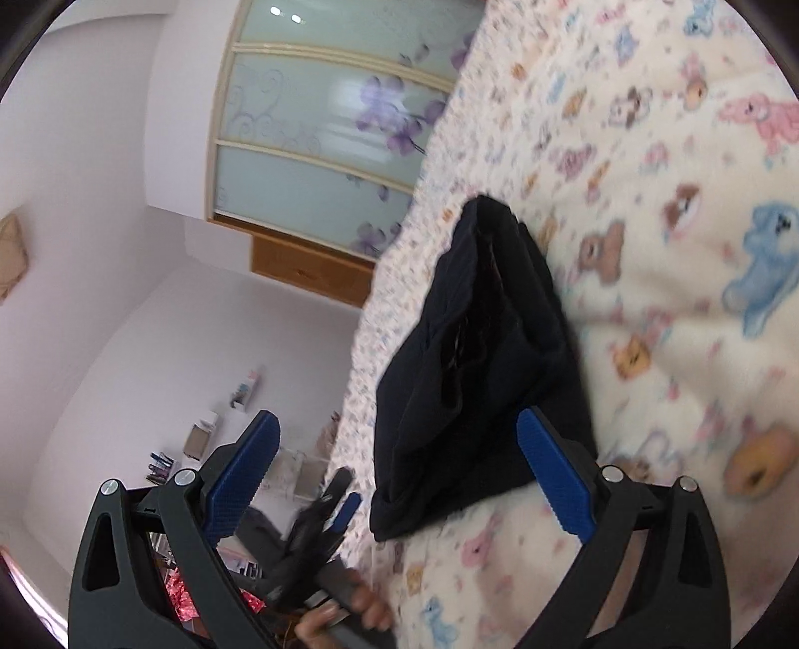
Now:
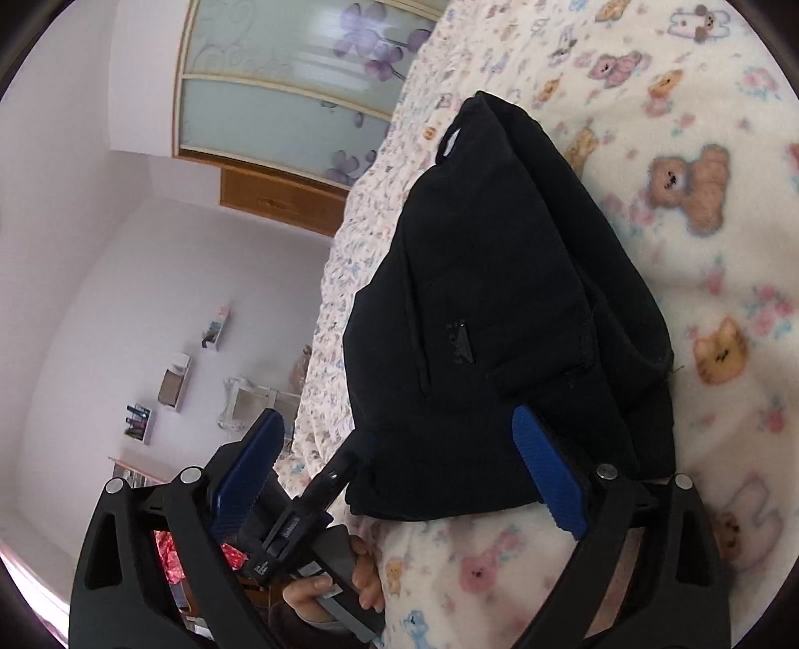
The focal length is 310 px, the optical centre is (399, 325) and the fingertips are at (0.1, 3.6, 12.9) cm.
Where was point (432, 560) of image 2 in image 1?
[444, 552]
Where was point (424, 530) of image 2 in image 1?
[439, 534]
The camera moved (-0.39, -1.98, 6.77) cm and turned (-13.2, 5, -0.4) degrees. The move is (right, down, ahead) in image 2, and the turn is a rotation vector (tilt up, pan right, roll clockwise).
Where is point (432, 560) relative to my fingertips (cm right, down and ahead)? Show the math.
Same point in image 1: (444, 552)
Lens distortion: significant, but it mostly cancels in the depth
Without the rotation = (444, 552) rotated by (13.2, -5, 0.4) degrees = (412, 456)
Parallax in y = 456 - 560 = -104 px
Pixels from centre = 456 - 325 = 131 px
Depth = (focal length · move down - pixels from centre · move ahead) / parallax = (310 · (-1.98) - 131 · 6.77) / (-104) = (-613.8 - 886.87) / (-104) = -1500.67 / (-104) = 14.4 cm
Right of the camera ≈ 2.0 cm
Down from the camera ≈ 14.0 cm
Offset = (right, down, depth) - fingertips = (2.0, 14.0, 14.4) - (0.1, 3.6, 12.9) = (1.9, 10.4, 1.5) cm
Is that point where the fingertips would close? no
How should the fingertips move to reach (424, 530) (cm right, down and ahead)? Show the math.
Same point in image 1: (439, 534)
Lens distortion: significant, but it mostly cancels in the depth
Without the rotation = (439, 534) rotated by (13.2, -5, 0.4) degrees = (408, 442)
Parallax in y = 442 - 530 = -88 px
Pixels from centre = 442 - 325 = 117 px
Depth = (focal length · move down - pixels from centre · move ahead) / parallax = (310 · (-1.98) - 117 · 6.77) / (-88) = (-613.8 - 792.09) / (-88) = -1405.89 / (-88) = 16.0 cm
Right of the camera ≈ 1.5 cm
Down from the camera ≈ 12.7 cm
Offset = (right, down, depth) - fingertips = (1.5, 12.7, 16.0) - (0.1, 3.6, 12.9) = (1.4, 9.1, 3.1) cm
Is that point where the fingertips would close? no
